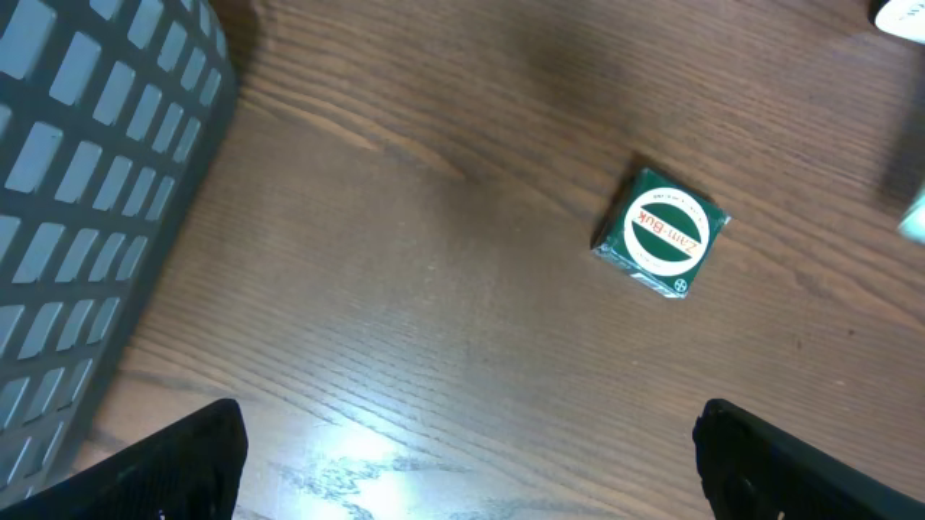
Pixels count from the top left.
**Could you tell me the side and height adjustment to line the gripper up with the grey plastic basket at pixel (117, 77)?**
Left: 14.5 cm, up: 5.6 cm.

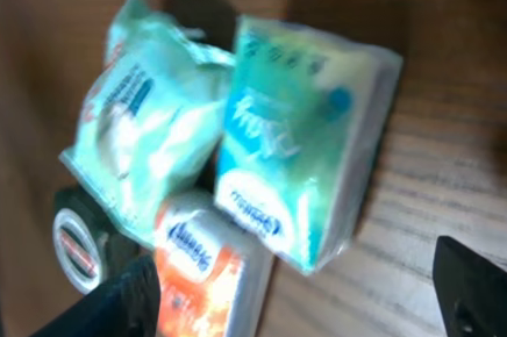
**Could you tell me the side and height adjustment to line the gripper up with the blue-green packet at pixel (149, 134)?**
Left: 5.7 cm, up: 0.7 cm.

